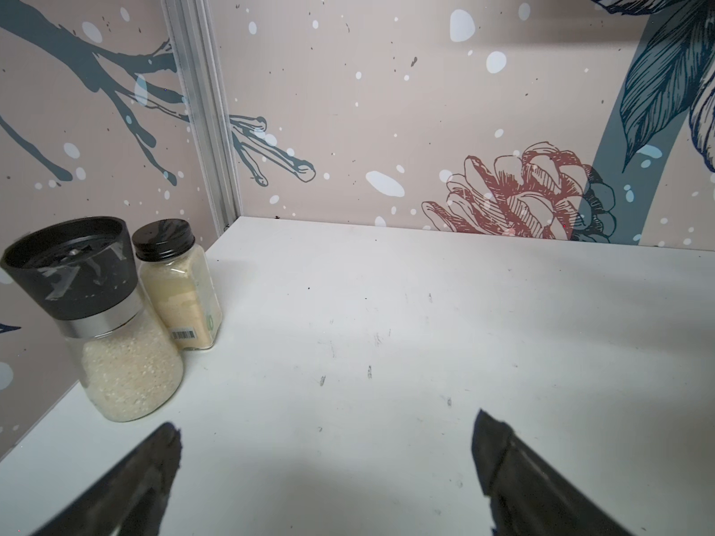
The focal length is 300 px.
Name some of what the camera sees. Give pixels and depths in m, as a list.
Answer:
- spice jar [178,287]: 0.224 m
- grinder [105,325]: 0.174 m

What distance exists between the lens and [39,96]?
0.23m

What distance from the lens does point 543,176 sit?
459 mm

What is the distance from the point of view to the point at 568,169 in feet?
1.48

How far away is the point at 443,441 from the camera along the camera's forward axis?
0.705ft

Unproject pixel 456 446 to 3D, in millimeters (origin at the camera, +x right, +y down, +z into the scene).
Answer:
(65, 112, 213)

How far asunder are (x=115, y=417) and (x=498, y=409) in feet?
0.92

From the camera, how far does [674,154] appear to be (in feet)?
1.42

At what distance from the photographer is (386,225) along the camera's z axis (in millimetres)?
511

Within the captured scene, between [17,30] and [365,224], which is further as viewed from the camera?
[365,224]

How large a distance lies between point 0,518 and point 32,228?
199mm

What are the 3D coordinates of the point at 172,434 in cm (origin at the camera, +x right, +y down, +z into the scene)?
(-5.7, 4.8, 8.8)

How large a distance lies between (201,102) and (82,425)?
1.299 feet

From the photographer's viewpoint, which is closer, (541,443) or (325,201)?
(541,443)

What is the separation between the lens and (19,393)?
0.759 ft

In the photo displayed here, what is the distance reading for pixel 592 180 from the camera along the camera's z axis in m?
0.46

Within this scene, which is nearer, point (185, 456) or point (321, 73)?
point (185, 456)

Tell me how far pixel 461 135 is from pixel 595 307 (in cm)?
25.8
